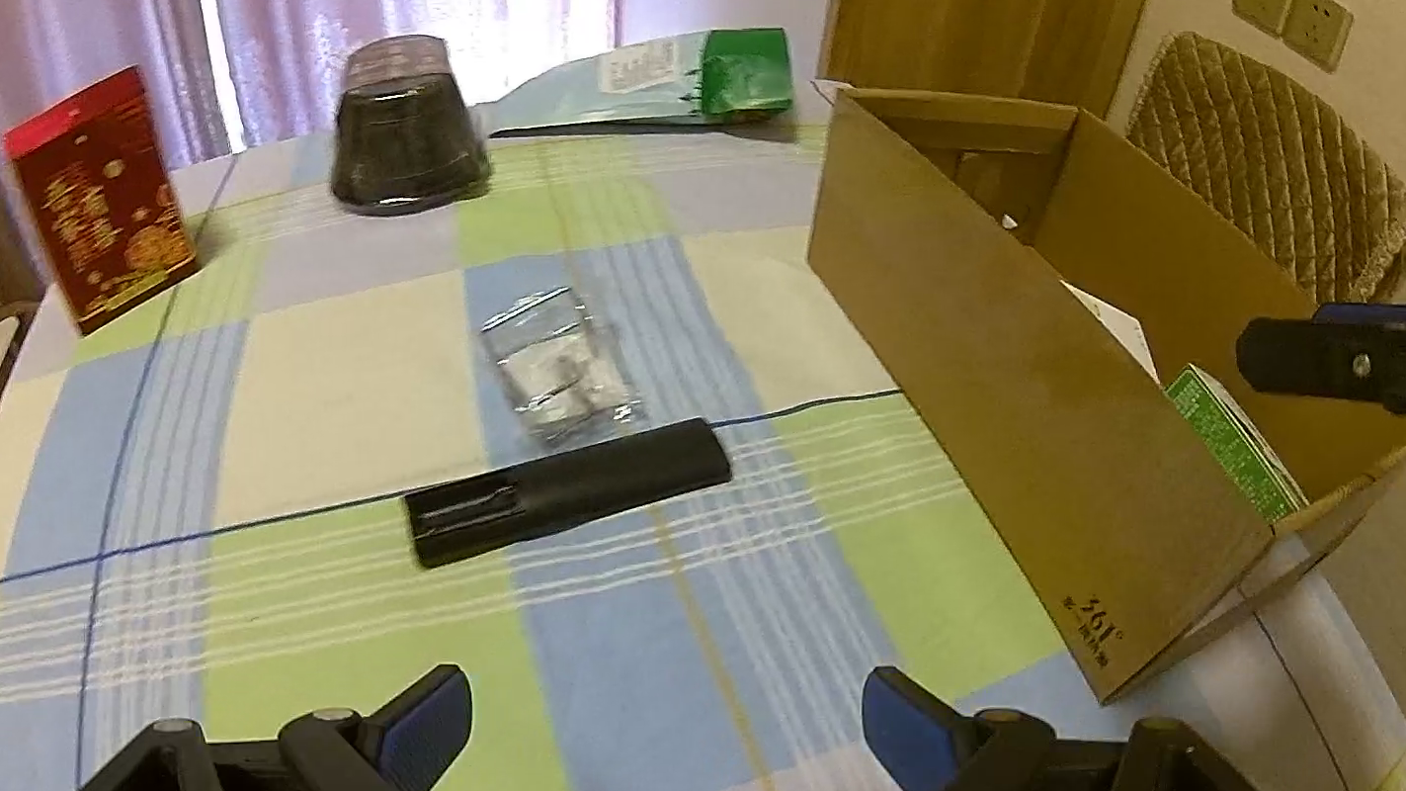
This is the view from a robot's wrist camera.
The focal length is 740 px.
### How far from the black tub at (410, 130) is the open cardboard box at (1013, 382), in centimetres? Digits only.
42.7

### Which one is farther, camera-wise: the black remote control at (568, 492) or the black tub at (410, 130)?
black tub

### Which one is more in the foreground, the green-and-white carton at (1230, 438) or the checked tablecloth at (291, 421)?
green-and-white carton

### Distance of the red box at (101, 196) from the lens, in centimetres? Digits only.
34.1

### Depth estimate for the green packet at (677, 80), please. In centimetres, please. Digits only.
55.8

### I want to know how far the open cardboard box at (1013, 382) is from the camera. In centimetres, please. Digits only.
30.1

